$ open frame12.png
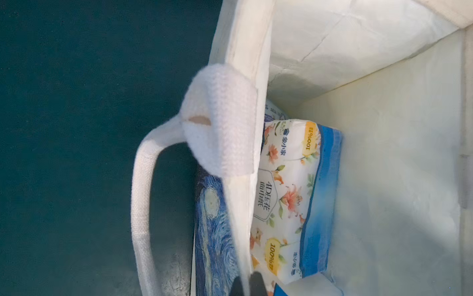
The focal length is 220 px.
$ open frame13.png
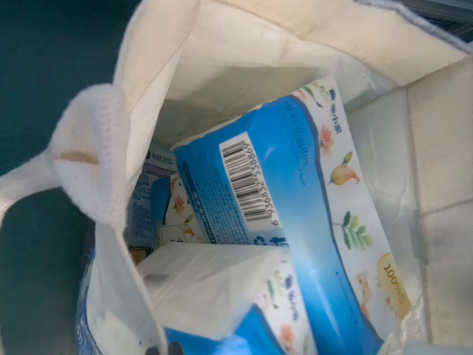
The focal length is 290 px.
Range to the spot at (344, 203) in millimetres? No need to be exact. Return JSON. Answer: {"answer_mm": 173}
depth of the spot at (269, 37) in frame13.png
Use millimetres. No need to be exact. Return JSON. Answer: {"answer_mm": 146}
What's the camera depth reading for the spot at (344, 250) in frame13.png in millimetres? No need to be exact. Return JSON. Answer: {"answer_mm": 171}
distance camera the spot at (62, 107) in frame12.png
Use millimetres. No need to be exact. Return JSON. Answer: {"answer_mm": 296}
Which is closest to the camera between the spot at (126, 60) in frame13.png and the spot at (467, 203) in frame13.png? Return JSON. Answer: {"answer": "spot at (126, 60) in frame13.png"}
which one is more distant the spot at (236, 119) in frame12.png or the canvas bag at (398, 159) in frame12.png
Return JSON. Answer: {"answer": "canvas bag at (398, 159) in frame12.png"}
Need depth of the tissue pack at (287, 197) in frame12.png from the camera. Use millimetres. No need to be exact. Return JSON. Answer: {"answer_mm": 215}
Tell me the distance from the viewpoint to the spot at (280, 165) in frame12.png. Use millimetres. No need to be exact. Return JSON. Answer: {"answer_mm": 214}
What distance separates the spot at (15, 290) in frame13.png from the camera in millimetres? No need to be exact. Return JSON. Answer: {"answer_mm": 277}
